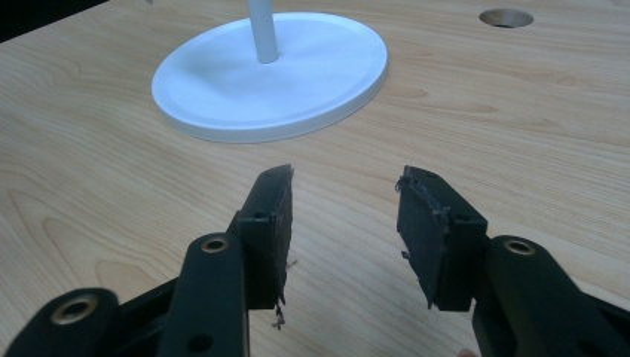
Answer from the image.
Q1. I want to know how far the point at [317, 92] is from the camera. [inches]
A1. It's 9.7 in away.

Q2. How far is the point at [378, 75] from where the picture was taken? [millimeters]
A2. Looks like 255 mm.

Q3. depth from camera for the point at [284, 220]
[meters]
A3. I'd say 0.087 m.

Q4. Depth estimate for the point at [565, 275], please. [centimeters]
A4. I'd say 6.1 cm.

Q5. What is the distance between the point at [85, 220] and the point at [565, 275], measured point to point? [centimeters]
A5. approx 23.0 cm

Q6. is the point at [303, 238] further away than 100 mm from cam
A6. yes

